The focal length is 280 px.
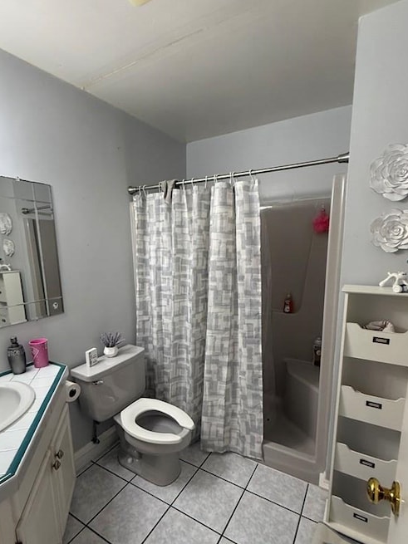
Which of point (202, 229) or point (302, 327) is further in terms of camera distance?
point (302, 327)

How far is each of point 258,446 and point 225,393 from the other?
1.33 ft

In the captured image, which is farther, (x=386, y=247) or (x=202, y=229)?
(x=202, y=229)

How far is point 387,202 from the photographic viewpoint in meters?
1.33

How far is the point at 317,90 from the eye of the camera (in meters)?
1.87

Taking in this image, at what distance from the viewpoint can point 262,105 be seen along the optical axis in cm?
201

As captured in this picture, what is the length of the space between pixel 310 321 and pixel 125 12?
2276 millimetres

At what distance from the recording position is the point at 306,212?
2.40m

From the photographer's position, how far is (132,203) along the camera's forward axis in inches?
81.4

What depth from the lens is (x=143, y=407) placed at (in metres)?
1.71

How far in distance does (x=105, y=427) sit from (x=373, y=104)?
2431 mm

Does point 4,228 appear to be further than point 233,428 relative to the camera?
No

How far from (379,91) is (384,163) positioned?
312 millimetres

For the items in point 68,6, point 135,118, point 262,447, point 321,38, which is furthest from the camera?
point 135,118

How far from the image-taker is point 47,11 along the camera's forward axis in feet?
4.01

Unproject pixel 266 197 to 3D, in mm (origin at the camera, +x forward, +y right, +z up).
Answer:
(2349, 499, 584)

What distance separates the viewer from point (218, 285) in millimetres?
1761

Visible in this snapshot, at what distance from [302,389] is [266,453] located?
0.55 m

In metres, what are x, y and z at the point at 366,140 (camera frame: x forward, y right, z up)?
(1.37, 0.74, 0.58)

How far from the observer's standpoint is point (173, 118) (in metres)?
2.16

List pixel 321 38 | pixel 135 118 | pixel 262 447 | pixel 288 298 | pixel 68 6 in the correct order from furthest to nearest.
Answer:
pixel 288 298 > pixel 135 118 > pixel 262 447 > pixel 321 38 > pixel 68 6

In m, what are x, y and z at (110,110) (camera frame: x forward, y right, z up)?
(1.93, -0.62, 1.05)

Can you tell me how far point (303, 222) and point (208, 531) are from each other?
88.4 inches
